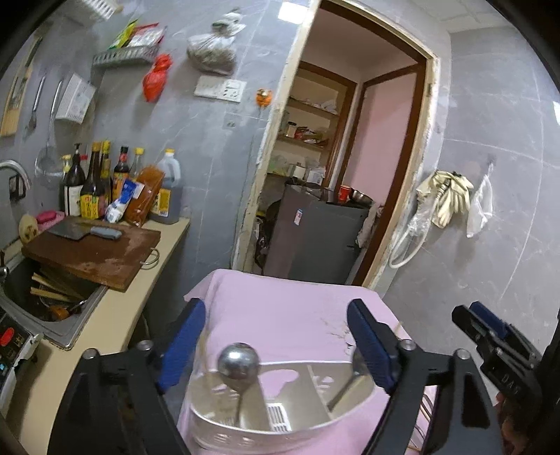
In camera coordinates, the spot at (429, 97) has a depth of 69.9 cm.
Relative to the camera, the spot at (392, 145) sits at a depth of 123.3 cm.
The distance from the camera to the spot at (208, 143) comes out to 67.5 cm.
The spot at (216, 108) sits 62.6 cm from the camera.
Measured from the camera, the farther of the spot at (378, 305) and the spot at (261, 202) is the spot at (261, 202).
